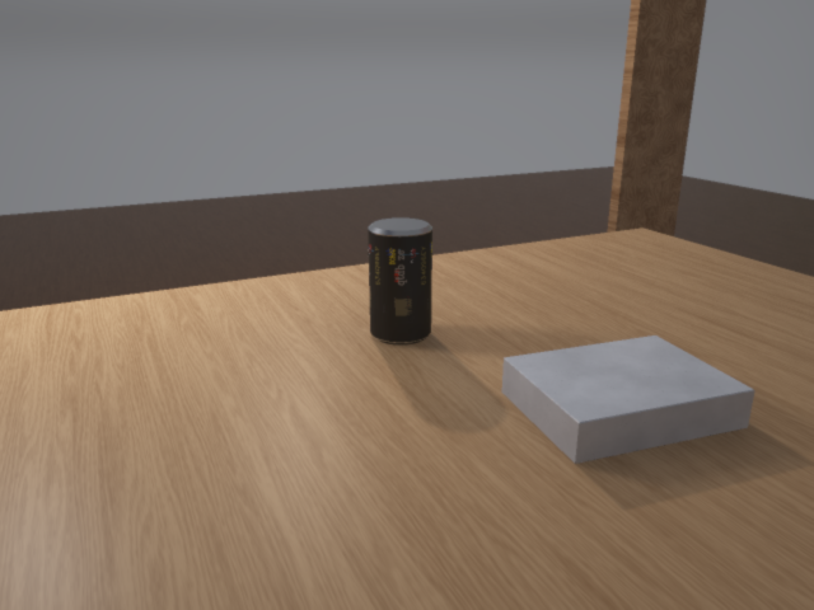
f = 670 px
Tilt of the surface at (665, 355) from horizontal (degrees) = 0 degrees
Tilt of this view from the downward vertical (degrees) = 70 degrees
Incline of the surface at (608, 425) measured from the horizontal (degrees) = 89 degrees
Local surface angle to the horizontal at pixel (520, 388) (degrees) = 90 degrees
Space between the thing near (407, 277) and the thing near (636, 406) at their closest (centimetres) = 13.1 centimeters
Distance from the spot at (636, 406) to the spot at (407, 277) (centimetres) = 26.1 centimeters
